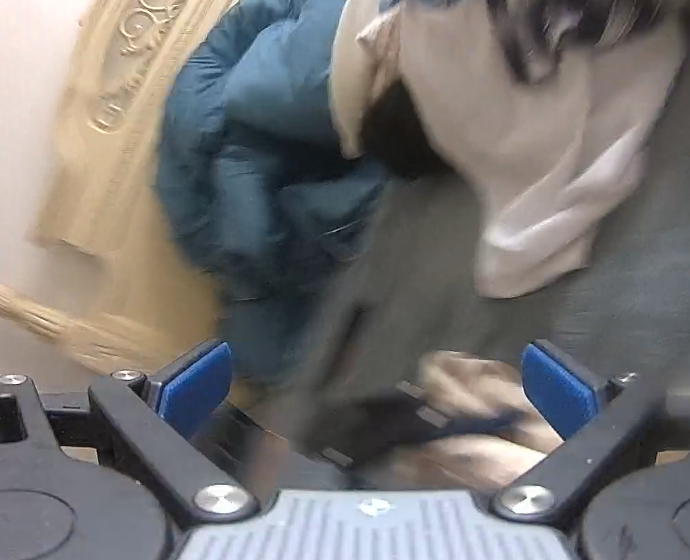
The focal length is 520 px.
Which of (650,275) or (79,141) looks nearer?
(650,275)

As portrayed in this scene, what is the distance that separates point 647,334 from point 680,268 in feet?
0.117

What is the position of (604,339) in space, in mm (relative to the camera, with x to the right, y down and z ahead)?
(134, 33, 247)

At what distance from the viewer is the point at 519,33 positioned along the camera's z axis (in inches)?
11.61

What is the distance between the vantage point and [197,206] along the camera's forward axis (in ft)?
3.462

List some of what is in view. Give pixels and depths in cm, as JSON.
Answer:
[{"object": "teal quilted jacket", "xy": [254, 129], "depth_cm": 87.0}, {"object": "carved cream headboard", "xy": [143, 25], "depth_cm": 117.9}]

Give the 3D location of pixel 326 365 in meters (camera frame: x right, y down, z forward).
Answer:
(-0.027, 0.122, 0.737)

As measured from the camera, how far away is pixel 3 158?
1126mm

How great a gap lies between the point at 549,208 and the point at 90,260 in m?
1.173

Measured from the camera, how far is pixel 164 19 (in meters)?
1.191

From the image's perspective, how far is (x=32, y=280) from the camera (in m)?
1.153

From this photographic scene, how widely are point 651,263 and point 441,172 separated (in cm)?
34.5

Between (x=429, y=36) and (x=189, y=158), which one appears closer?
(x=429, y=36)

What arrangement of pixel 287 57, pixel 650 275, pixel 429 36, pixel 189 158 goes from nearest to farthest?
pixel 650 275 → pixel 429 36 → pixel 287 57 → pixel 189 158

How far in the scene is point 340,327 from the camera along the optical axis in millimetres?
745

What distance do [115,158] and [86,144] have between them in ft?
0.290

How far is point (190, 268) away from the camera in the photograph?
1204mm

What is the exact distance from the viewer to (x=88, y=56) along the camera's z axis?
1.137 m
